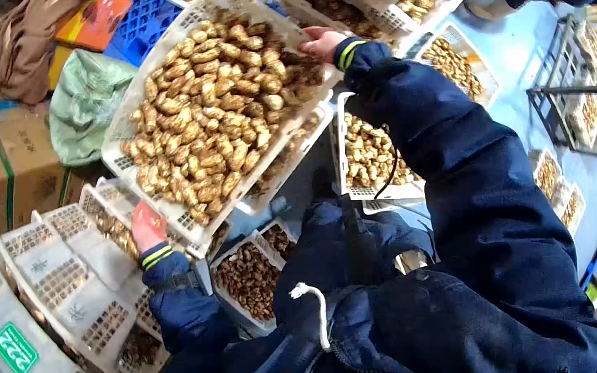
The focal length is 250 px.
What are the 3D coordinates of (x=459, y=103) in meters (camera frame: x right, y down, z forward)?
(0.182, -0.098, 0.234)

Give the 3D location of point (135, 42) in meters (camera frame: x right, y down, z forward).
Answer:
(-0.937, -0.829, 1.035)

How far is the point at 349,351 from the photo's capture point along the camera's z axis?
6.35 inches

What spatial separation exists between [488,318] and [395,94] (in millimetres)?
267

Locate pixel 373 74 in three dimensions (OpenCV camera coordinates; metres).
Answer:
(0.101, -0.156, 0.312)

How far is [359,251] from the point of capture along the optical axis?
0.466m

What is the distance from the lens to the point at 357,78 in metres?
0.336

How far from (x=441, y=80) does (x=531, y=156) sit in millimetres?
1658

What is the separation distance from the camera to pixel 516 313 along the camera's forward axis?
11.1 centimetres

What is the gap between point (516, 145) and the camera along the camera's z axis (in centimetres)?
19.8

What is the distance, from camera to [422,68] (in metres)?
0.262

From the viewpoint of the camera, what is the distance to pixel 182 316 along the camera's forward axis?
13.11 inches

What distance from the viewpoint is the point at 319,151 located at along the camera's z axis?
126.7 cm

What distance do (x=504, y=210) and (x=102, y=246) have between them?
0.749m

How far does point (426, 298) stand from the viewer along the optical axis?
0.179 metres

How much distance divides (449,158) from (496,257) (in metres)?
0.122
